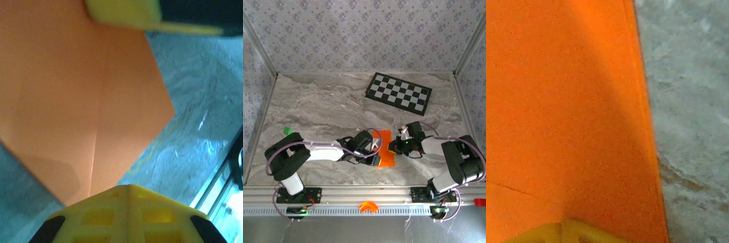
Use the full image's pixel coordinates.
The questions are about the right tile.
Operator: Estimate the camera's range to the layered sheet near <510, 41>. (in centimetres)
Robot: 8.4 cm
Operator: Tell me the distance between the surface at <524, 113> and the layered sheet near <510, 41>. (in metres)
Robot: 0.018 m
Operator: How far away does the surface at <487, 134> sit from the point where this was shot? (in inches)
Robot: 4.2 in
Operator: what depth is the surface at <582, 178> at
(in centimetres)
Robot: 8.5 cm
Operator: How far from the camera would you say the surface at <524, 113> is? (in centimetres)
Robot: 9.1 cm
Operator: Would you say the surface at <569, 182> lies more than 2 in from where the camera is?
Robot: Yes
